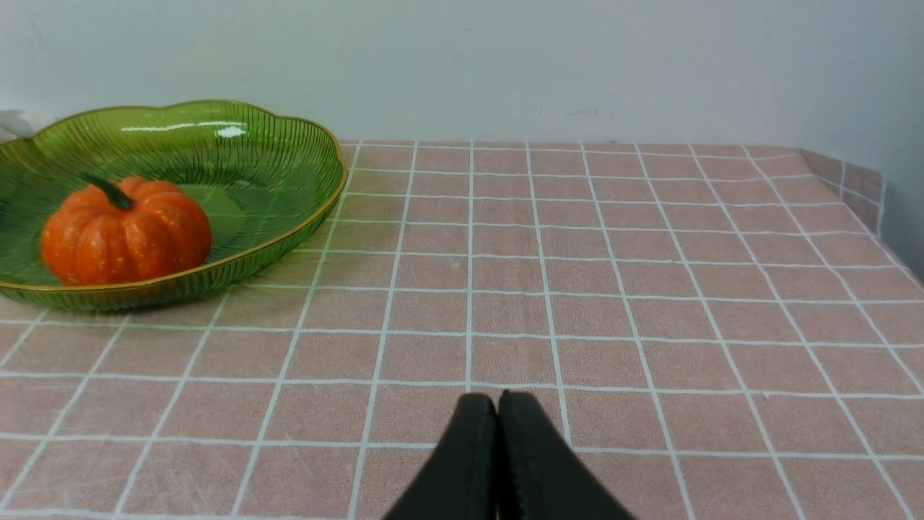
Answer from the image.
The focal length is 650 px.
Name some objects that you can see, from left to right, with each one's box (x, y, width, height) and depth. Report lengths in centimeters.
green glass bowl: [0, 100, 346, 211]; 48.1 cm
orange pumpkin: [40, 173, 172, 113]; 34.2 cm

